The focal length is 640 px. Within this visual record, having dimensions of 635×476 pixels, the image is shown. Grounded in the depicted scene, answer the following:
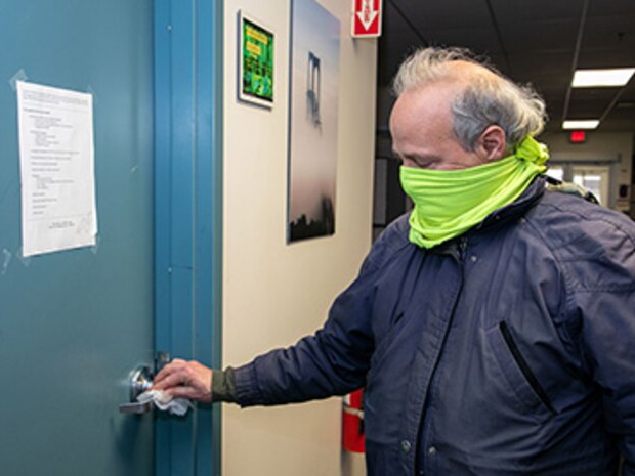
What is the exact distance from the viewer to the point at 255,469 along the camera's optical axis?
1.66 metres

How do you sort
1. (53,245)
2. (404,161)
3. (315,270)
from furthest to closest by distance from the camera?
(315,270)
(404,161)
(53,245)

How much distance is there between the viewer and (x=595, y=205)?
46.9 inches

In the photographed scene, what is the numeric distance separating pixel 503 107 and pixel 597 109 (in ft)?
26.9

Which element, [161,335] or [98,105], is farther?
[161,335]

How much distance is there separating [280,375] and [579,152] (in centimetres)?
1144

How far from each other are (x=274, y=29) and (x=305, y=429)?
126 cm

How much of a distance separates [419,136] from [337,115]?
3.40 ft

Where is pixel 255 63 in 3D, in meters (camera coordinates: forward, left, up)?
(1.50, 0.15, 0.41)

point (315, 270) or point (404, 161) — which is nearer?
point (404, 161)

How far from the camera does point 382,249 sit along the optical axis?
1379 millimetres

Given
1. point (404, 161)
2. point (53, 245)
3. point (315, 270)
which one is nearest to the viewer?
point (53, 245)

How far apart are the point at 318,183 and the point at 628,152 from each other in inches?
432

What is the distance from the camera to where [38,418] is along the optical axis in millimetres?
1037

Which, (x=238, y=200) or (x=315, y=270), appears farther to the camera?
(x=315, y=270)

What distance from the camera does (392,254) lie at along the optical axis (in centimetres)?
134

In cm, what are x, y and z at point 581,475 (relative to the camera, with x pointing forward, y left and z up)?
(111, -46, -41)

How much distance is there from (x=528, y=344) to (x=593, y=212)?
271 millimetres

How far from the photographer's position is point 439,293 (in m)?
1.18

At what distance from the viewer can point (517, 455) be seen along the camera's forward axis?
1071 mm

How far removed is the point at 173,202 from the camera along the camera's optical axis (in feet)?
4.39

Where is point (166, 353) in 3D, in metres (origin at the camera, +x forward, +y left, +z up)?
(1.38, 0.33, -0.25)

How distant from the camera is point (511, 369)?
1079 mm
